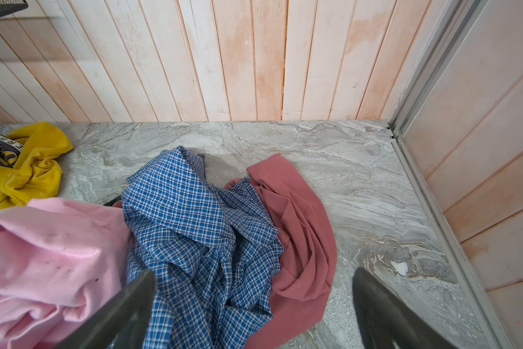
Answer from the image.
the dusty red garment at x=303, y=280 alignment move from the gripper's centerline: 6.6 centimeters right, 14.7 centimeters down.
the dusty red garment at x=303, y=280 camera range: 25.2 centimeters.
